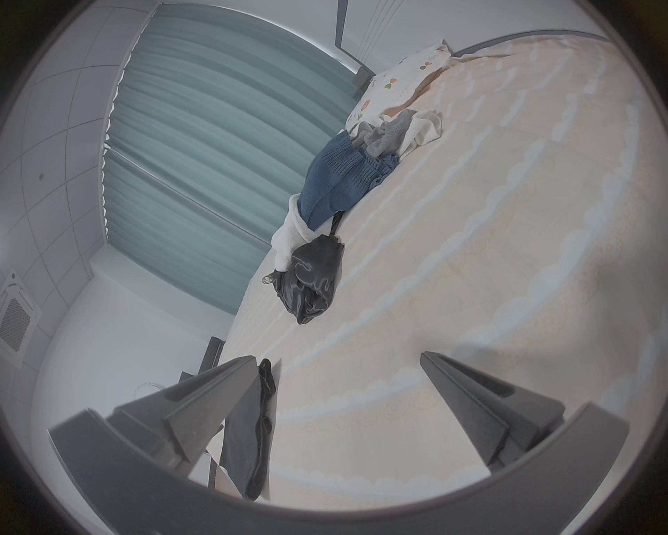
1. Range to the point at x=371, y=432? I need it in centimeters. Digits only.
10.9
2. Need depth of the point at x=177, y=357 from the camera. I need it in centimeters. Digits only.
185.4
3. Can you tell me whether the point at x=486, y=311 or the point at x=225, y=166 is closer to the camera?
point at x=486, y=311
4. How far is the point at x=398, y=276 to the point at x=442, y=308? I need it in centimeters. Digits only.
6.0
